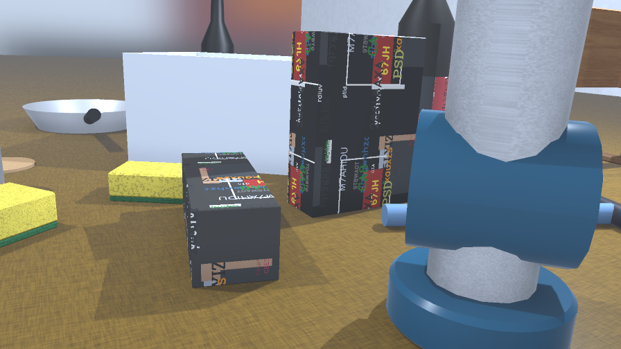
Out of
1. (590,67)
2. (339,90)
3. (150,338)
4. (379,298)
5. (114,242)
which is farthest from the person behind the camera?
(590,67)

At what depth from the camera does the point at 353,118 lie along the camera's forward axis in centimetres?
55.0

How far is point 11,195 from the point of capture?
1.540ft

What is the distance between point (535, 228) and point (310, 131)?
298 millimetres

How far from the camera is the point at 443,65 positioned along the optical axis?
730 mm

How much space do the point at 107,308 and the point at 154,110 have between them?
437 millimetres

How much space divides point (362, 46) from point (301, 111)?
98 millimetres

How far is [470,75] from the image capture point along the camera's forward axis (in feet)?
0.94

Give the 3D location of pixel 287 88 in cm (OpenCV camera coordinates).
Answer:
(-3.3, -12.5, 70.0)

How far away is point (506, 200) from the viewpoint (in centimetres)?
28.4

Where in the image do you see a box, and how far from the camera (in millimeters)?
(352, 120), 550 millimeters

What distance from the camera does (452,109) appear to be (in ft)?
1.00

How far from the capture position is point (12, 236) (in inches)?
17.82

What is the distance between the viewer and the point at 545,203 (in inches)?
10.98

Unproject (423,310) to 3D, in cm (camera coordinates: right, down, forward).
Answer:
(7.3, 8.8, 31.0)

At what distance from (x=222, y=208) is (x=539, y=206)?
223 mm

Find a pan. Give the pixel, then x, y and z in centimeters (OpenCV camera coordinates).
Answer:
(77, 120), at (-46.2, -10.8, 95.4)

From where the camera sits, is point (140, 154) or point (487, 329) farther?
point (140, 154)

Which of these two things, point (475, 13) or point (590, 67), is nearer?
point (475, 13)

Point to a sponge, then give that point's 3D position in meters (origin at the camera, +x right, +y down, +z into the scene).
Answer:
[147,182], at (-0.195, 0.010, 0.575)
